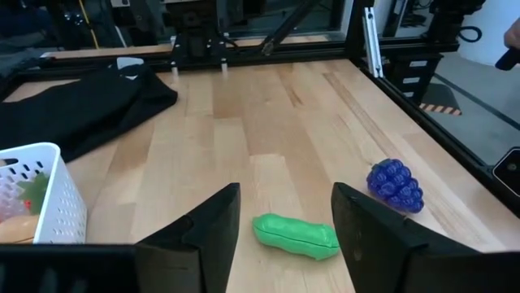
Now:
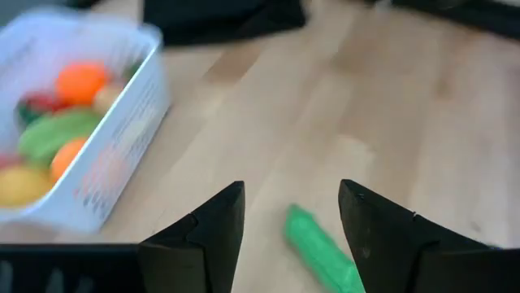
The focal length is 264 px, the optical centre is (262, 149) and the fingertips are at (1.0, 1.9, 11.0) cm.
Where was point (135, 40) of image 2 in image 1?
[33, 155]
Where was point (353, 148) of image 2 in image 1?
[266, 160]
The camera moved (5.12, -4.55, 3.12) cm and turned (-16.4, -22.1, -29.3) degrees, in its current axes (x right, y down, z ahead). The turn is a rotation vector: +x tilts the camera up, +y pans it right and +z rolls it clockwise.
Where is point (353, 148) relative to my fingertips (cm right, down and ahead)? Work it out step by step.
Match in image 1: (266, 160)
Lens distortion: small
With the camera's turn undone = (266, 160) rotated by (16.4, 22.1, 29.3) degrees = (385, 112)
Disparity in y = 112 − 148 = -36 px
Pixels from centre = 112 − 149 = -37 px
Depth = (focal length × move down − pixels from centre × move ahead) ÷ disparity = (264 × (-4.55) − (-37) × 3.12) ÷ (-36) = (-1201.2 − (-115.44)) ÷ (-36) = -1085.76 ÷ (-36) = 30.2 cm
Right of the camera = (x − centre x) × depth ÷ focal length = (353 − 262) × 30.2 ÷ 264 = 10.4 cm
Down from the camera = (y − centre y) × depth ÷ focal length = (148 − 149) × 30.2 ÷ 264 = -0.1 cm
Offset = (right, down, depth) − fingertips = (10.4, -0.1, 30.2) − (1.0, 1.9, 11.0) = (9.4, -2.0, 19.2) cm
Between the fingers? no
